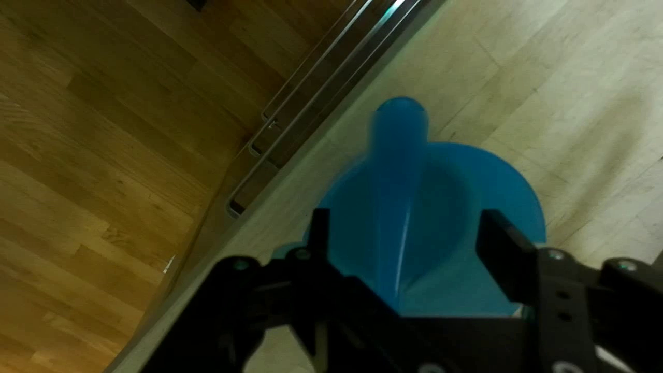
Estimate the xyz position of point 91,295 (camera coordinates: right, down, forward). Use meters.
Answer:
(-0.821, 0.362, 1.285)

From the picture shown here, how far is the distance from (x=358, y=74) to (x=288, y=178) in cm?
7.6

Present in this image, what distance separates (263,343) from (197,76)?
3.097 feet

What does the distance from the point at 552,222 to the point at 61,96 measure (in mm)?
1201

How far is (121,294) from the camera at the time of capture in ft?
4.253

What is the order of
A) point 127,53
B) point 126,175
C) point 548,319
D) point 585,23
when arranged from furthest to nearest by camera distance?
point 126,175
point 127,53
point 585,23
point 548,319

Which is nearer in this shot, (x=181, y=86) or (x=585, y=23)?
(x=585, y=23)

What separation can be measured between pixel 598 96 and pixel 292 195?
17.6 centimetres

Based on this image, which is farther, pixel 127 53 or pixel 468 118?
pixel 127 53

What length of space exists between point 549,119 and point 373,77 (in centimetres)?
10.2

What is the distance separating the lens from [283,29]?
39.80 inches

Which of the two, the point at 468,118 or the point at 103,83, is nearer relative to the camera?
the point at 468,118

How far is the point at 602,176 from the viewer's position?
0.228m

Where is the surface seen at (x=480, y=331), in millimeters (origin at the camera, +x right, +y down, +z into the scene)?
(35, 34, 90)

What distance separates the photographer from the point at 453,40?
0.187m

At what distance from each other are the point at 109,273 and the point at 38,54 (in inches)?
27.16

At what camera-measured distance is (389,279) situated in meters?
0.167

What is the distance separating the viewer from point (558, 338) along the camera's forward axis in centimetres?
7.7

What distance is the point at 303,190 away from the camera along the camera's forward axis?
20.7 centimetres

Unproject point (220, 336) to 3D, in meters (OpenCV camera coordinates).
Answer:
(-0.026, 0.033, 0.085)

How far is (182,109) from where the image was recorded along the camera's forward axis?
1.065 metres

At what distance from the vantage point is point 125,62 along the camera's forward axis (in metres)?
1.001

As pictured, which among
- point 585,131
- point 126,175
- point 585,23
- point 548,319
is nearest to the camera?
point 548,319
